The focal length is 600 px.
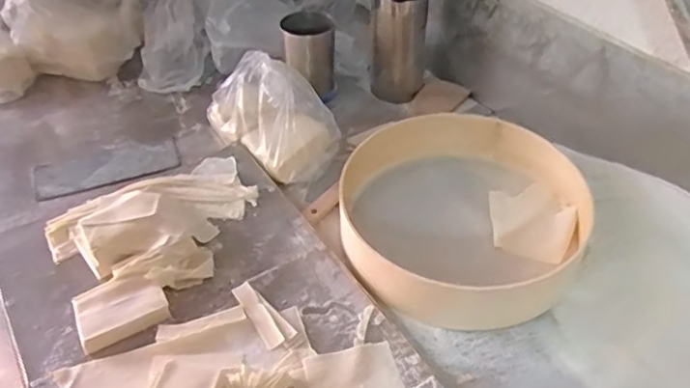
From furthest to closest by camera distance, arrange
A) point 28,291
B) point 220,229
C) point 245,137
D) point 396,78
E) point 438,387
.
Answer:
point 396,78
point 245,137
point 220,229
point 28,291
point 438,387

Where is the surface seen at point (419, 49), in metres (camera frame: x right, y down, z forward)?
(0.120, -0.232, 0.963)

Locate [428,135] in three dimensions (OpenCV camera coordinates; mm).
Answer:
(118, -82, 846)

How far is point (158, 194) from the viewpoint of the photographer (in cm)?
76.4

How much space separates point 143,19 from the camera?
3.494ft

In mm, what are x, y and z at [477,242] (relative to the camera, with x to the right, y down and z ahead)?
(166, 61, 751)

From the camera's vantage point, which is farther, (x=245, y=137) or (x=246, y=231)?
(x=245, y=137)

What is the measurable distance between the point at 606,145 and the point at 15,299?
29.73 inches

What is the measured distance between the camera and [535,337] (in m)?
0.665

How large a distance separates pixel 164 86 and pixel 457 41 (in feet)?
1.613

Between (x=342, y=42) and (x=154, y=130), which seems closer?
(x=154, y=130)

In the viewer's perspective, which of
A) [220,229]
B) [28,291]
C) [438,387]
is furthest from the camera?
[220,229]

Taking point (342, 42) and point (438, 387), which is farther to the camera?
point (342, 42)

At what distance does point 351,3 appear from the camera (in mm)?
1095

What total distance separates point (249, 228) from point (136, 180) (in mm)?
189

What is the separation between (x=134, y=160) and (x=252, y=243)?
0.847ft

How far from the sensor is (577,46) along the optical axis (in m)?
0.798

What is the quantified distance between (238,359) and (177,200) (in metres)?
0.252

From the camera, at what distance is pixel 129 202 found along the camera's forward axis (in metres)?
0.743

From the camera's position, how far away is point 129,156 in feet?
2.895

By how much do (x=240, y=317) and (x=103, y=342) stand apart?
5.56 inches

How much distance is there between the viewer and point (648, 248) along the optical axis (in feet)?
2.323

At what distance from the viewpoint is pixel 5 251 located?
0.725 meters
